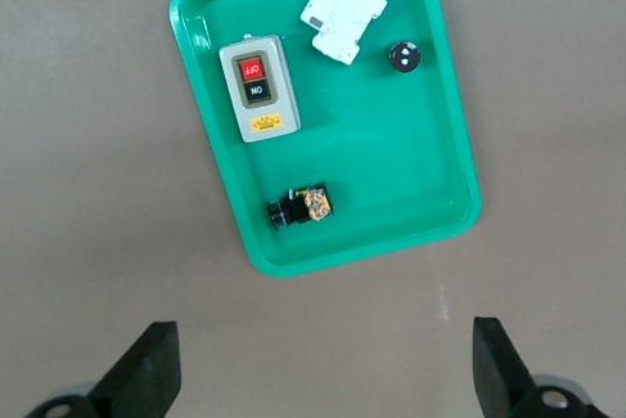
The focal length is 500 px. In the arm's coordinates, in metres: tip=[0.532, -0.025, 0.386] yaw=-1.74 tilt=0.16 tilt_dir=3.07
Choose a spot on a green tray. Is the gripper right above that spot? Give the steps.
Green tray: at (445, 135)
Where the gripper would land: (344, 110)
Offset right in the picture ≈ 0.109 m
Offset up in the picture ≈ -0.028 m
Picture right, in the arm's axes = (cos(yaw), sin(yaw)) = (cos(-1.74), sin(-1.74)) = (-0.168, -0.986)
Picture up, in the arm's axes = (-sin(yaw), cos(yaw)) = (0.986, -0.168)
Move = offset right * picture right + offset up * picture up = 0.109 * (-0.168, -0.986) + (-0.028) * (0.986, -0.168) = (-0.046, -0.103) m
Goal = tip + move = (0.532, -0.025) + (-0.046, -0.103) = (0.486, -0.128) m
Length of the move = sqrt((-0.046)^2 + (-0.103)^2) = 0.113 m
Lined up (within 0.02 m)? 0.113 >= 0.02, so no
